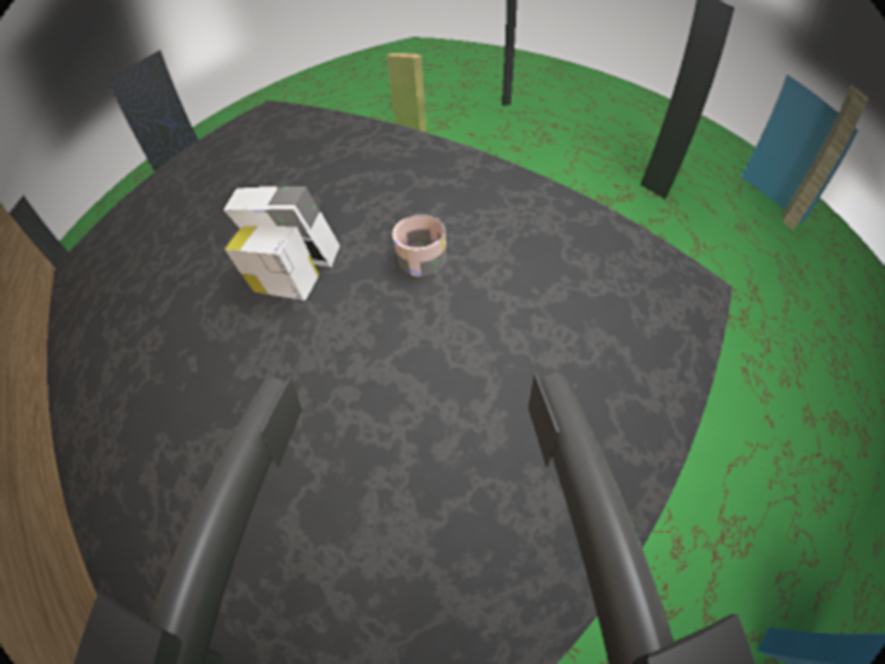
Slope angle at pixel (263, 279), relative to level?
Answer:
approx. 90°
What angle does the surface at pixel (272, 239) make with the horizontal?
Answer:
approx. 0°
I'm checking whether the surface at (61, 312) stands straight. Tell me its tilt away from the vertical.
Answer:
approx. 90°
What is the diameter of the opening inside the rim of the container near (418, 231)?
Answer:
approx. 2 in
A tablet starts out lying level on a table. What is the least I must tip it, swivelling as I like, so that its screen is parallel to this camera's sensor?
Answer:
approx. 31°
